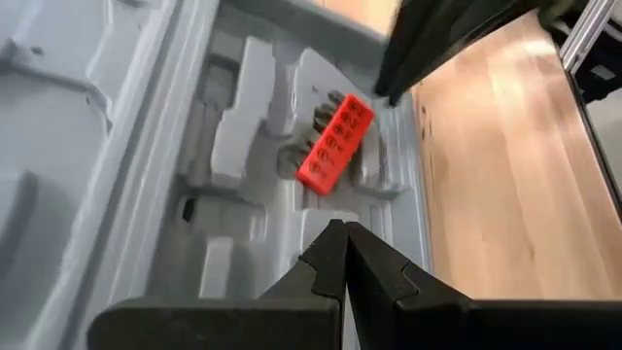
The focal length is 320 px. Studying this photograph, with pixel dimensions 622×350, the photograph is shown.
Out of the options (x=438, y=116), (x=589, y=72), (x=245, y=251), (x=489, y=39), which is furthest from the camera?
(x=589, y=72)

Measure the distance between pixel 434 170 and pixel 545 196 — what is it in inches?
4.59

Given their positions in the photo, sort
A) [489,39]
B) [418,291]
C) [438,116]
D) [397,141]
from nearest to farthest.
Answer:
1. [418,291]
2. [397,141]
3. [438,116]
4. [489,39]

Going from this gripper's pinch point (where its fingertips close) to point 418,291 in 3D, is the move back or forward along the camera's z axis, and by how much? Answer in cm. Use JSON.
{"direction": "back", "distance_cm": 4.9}

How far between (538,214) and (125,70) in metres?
0.283

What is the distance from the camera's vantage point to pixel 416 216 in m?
0.162

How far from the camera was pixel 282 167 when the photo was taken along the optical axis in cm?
15.3

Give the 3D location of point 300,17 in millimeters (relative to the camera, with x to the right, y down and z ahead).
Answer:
(-7, -93, 180)

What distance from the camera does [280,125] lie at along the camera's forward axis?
15.5 centimetres

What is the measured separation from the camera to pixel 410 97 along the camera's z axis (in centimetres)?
19.9

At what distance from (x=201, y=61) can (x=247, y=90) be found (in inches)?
0.94

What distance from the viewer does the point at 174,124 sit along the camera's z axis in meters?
0.130

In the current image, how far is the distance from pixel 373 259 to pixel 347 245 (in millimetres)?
11

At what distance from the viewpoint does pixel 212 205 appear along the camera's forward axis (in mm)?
133

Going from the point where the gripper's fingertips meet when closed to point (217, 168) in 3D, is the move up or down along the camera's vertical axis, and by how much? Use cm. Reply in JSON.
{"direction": "up", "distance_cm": 2.3}

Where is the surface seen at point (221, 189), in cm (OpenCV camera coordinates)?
(-3.9, 0.5, 13.4)

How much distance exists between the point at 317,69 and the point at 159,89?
0.081 metres

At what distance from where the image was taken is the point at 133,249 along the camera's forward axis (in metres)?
0.112

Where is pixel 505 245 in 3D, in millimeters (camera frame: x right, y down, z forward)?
(128, 45, 207)

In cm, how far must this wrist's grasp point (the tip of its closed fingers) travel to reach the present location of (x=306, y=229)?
3.2

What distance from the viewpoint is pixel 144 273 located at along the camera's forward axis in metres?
0.110

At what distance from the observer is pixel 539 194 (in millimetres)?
247

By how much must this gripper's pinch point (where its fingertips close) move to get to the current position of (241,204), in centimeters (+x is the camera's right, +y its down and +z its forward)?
(-4.2, -0.7, 2.9)

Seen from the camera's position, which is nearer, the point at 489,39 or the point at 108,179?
the point at 108,179

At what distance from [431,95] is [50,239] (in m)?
0.236

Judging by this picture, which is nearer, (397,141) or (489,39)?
(397,141)
